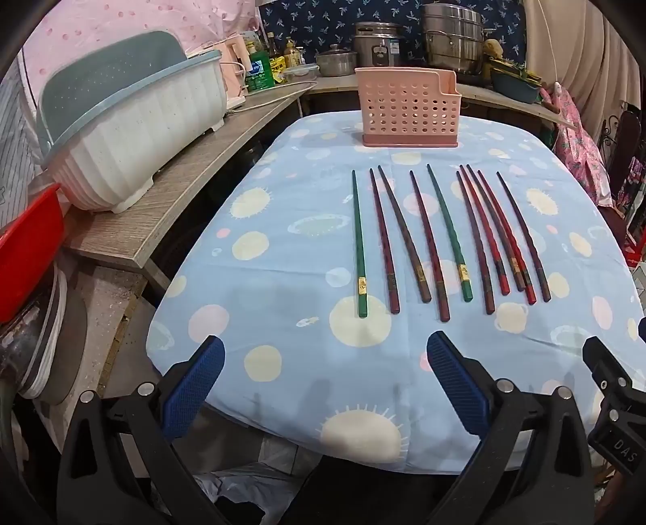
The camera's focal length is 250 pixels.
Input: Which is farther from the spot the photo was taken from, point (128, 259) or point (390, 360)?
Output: Point (128, 259)
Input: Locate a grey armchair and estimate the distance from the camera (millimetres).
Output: This image doesn't seem to have a grey armchair in it.
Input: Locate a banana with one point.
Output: I don't see any banana in this image.
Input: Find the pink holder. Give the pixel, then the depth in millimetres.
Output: (410, 107), 343 mm
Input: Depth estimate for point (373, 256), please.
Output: 254 mm
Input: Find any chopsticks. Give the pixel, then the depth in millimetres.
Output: (451, 236), 249 mm
